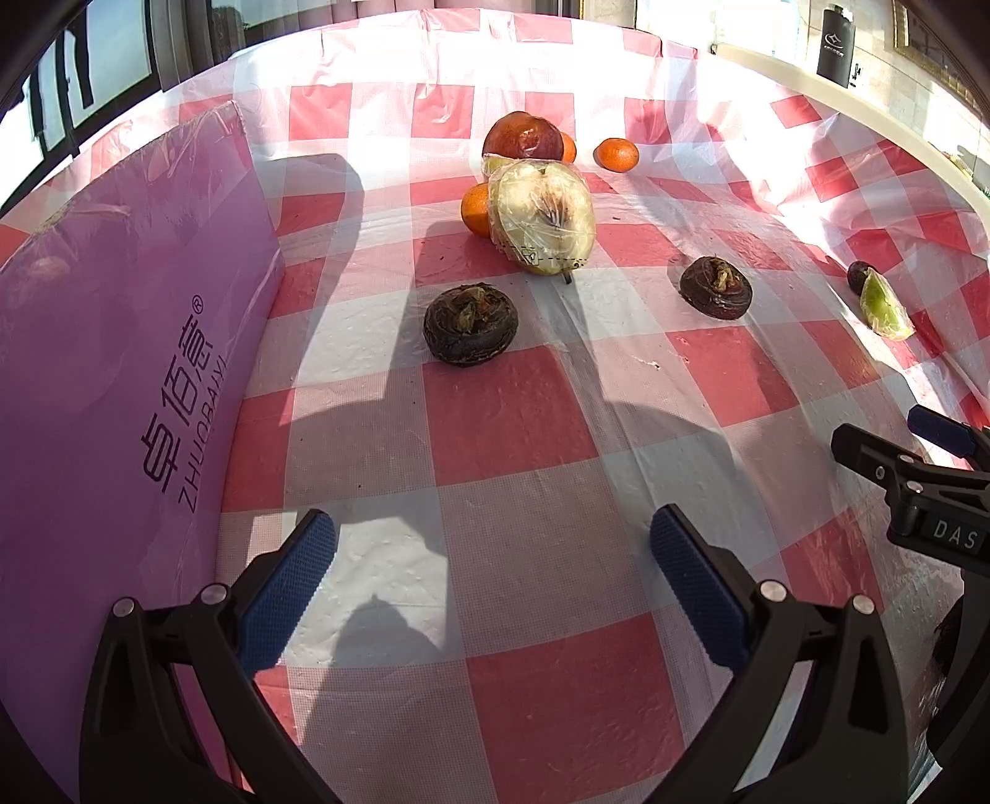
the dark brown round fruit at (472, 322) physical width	37 millimeters
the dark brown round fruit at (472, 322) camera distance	141 millimeters
